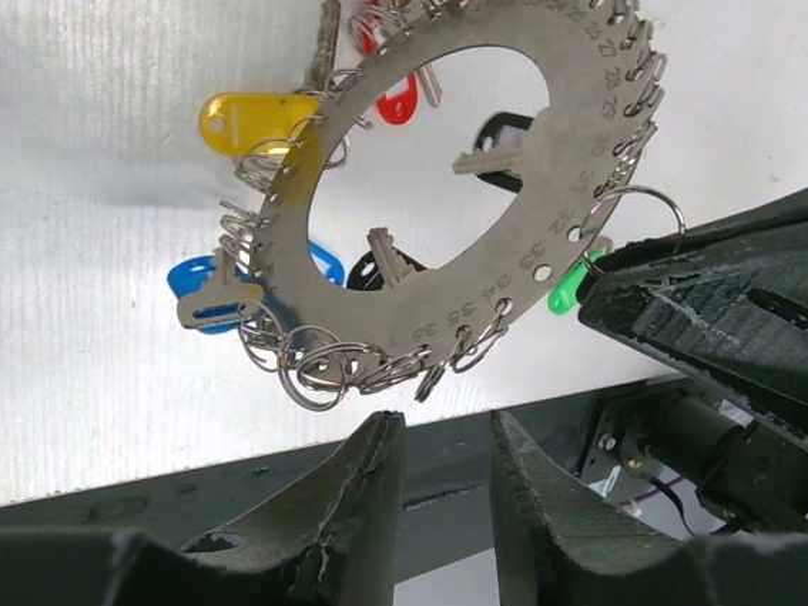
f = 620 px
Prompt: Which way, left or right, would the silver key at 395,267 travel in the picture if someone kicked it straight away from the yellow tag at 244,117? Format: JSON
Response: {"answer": "right"}

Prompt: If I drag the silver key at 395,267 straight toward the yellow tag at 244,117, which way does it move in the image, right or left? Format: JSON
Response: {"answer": "left"}

